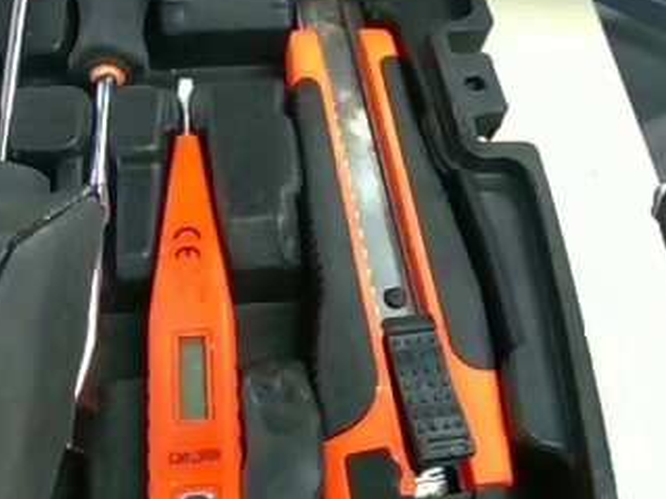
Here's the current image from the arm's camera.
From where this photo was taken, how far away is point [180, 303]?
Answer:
I'd estimate 168 millimetres.
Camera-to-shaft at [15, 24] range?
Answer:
About 206 millimetres.
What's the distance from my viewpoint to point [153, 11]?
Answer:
Estimated at 214 millimetres.
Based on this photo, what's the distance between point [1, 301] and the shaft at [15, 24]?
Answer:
Around 158 millimetres, point to point.
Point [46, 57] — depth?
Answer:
Depth: 205 millimetres.
